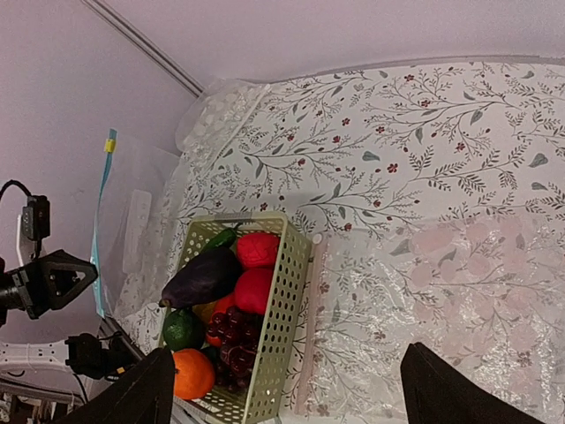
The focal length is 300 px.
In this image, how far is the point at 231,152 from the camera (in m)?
0.676

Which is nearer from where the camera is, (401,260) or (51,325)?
(401,260)

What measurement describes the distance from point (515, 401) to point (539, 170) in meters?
0.282

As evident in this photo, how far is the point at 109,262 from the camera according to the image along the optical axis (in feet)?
1.027

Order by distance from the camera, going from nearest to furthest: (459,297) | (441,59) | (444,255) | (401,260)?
(459,297), (444,255), (401,260), (441,59)

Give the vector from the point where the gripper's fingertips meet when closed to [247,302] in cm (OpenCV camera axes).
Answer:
(-4.8, 6.6, 27.9)

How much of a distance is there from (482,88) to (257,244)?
43.2 cm

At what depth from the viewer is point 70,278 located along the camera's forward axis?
1.022 feet

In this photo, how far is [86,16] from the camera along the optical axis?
57.3 centimetres

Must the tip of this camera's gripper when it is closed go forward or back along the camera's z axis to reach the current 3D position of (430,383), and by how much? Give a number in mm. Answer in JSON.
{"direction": "back", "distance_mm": 22}

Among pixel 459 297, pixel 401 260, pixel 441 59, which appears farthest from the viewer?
pixel 441 59

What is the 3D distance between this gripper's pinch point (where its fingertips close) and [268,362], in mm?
282

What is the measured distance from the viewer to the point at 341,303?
38.2 cm

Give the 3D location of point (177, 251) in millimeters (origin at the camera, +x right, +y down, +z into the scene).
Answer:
(-238, 91, 637)

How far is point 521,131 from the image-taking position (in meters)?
0.323

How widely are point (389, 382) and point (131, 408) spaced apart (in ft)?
1.071

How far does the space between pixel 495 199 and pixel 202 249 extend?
43.5 cm

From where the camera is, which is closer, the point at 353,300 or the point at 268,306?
the point at 268,306

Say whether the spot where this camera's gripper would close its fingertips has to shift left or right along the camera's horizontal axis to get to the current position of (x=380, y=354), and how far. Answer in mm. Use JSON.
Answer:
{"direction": "right", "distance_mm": 116}

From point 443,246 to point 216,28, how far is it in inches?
25.81

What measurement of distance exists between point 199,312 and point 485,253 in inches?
16.60

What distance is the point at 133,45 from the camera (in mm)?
702

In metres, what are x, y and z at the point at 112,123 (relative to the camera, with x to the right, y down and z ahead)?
(-0.463, -0.235, 0.701)

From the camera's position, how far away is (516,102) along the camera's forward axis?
1.113 feet

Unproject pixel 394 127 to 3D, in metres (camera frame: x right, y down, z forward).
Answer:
(0.178, -0.134, 0.452)

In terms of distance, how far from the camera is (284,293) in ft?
1.237

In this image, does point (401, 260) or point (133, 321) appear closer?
point (401, 260)
